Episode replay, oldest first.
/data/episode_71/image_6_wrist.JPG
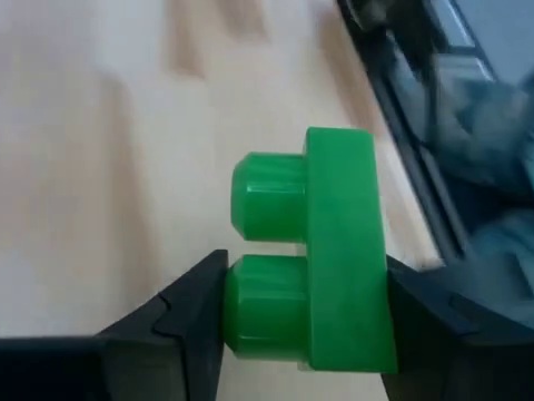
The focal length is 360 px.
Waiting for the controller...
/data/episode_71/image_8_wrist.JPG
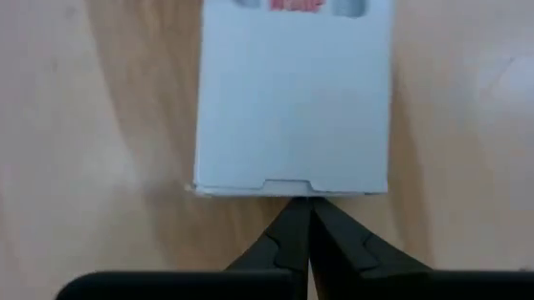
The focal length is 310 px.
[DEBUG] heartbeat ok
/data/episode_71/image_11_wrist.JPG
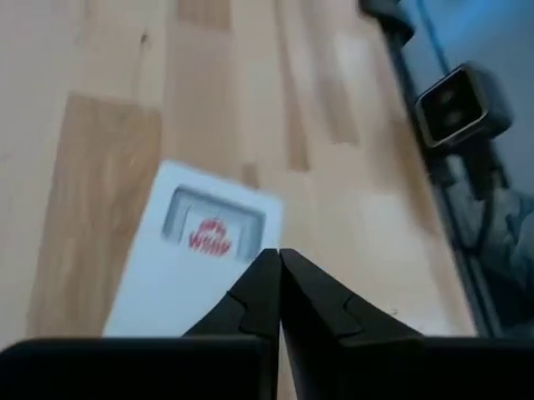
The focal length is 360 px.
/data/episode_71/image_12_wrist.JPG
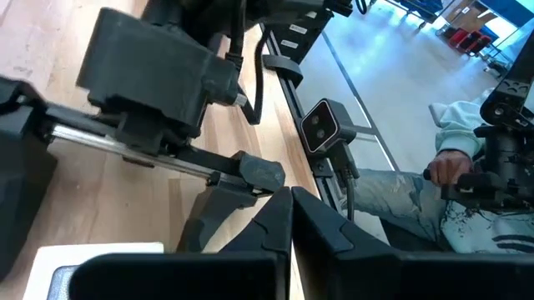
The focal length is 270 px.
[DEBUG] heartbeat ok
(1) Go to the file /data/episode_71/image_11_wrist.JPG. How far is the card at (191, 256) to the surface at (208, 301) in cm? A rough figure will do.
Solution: Somewhere around 2cm.
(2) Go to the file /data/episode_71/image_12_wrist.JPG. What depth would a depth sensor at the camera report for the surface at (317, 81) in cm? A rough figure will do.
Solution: About 222cm.
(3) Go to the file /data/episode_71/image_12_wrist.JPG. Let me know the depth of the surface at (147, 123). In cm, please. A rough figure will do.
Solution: Estimated at 15cm.
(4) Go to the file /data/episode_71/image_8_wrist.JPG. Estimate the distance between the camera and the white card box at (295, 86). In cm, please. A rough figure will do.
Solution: I'd estimate 9cm.
